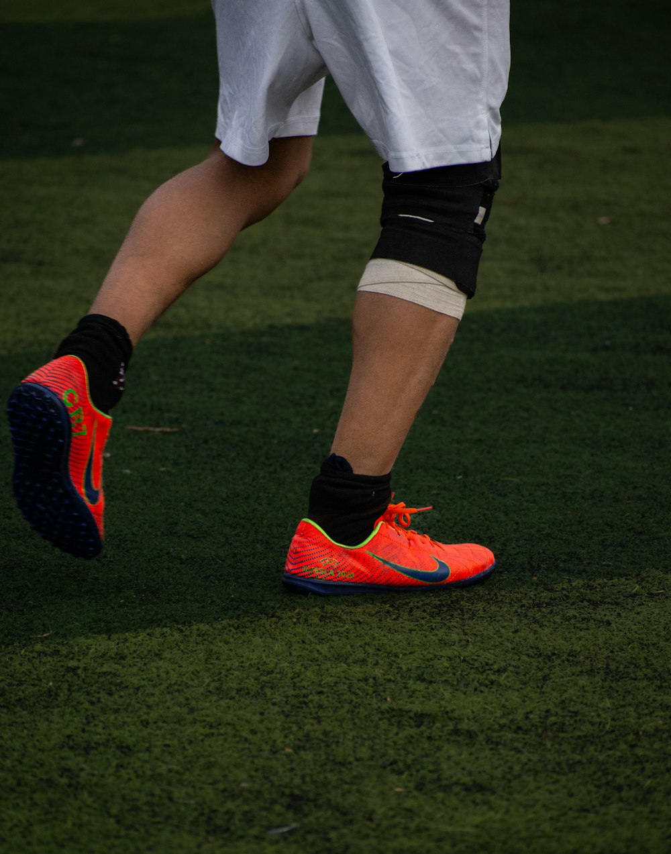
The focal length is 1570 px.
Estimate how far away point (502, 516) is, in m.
2.409
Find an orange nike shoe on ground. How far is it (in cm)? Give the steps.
Pixel: (382, 559)
Opposite edges: (288, 559), (492, 559)
Size in pixels = 492 − 288 = 204 px
Actual size ≈ 28.0 cm
Depth = focal length × actual size ÷ size in pixels = 1570 × 28.0 ÷ 204 = 215.5 cm
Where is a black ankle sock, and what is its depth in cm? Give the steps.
Pixel: (100, 356)
Opposite edges: (88, 314), (113, 406)
Size in pixels = √((113 − 88)² + (406 − 314)²) = 95 px
Actual size ≈ 12.4 cm
Depth = focal length × actual size ÷ size in pixels = 1570 × 12.4 ÷ 95 = 204.9 cm
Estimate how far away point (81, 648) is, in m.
1.975
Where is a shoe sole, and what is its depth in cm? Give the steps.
Pixel: (369, 588)
Opposite edges: (285, 587), (492, 571)
Size in pixels = √((492 − 285)² + (587 − 571)²) = 208 px
Actual size ≈ 28.1 cm
Depth = focal length × actual size ÷ size in pixels = 1570 × 28.1 ÷ 208 = 212.1 cm
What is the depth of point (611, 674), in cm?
193.4
